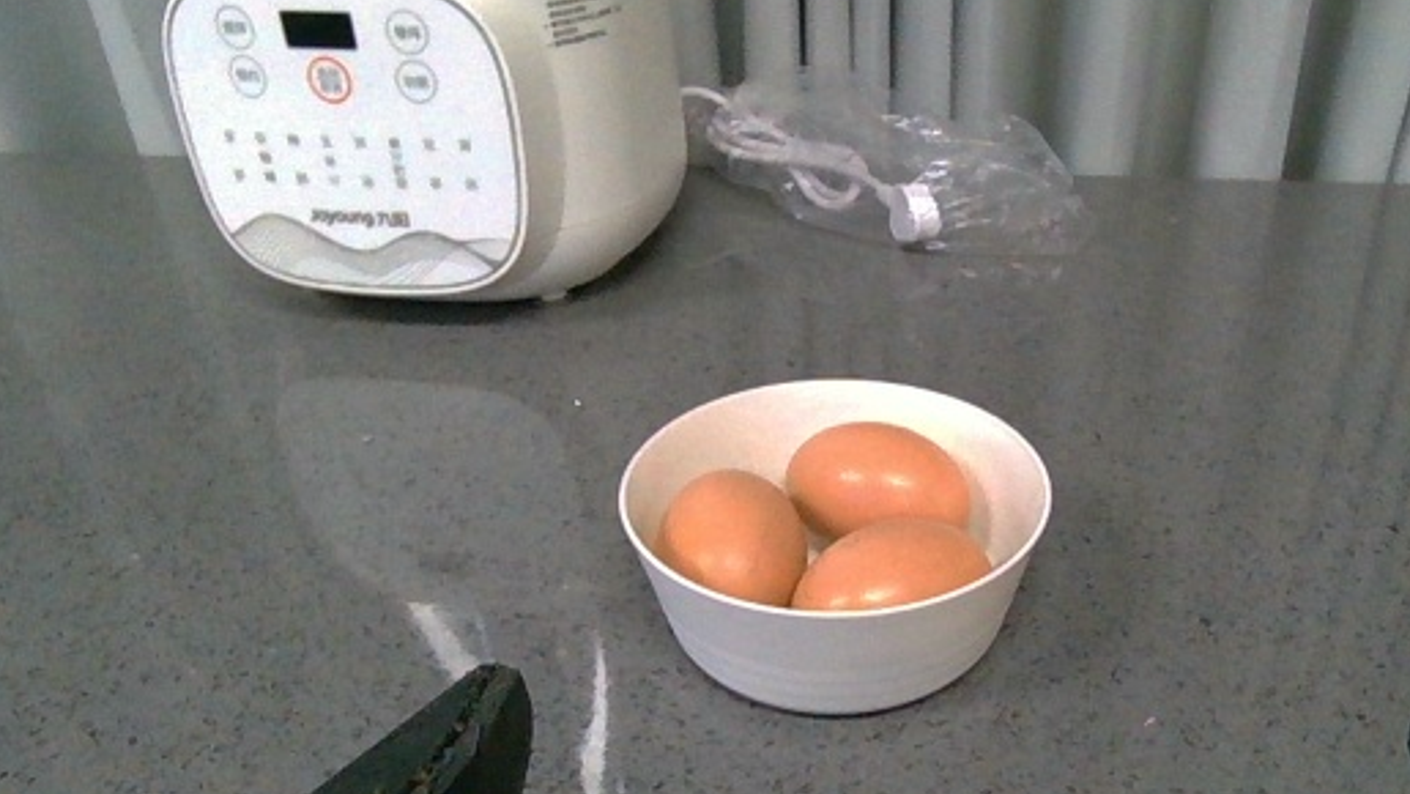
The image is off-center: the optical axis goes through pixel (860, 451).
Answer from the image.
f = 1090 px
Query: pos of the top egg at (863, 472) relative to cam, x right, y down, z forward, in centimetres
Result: (0.1, 0.6, 32.5)
